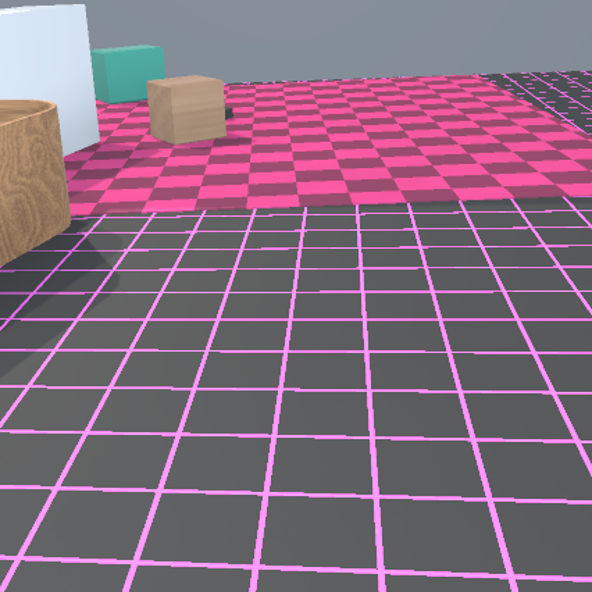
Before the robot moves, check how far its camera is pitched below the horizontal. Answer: 22°
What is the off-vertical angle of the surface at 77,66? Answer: 0°
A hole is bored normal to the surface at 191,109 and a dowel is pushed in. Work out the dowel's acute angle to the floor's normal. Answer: 90°
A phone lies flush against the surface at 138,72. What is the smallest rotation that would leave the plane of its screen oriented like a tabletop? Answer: 90°
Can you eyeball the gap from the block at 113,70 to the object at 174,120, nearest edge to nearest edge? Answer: 12.6 cm
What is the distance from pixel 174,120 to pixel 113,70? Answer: 15.9 cm
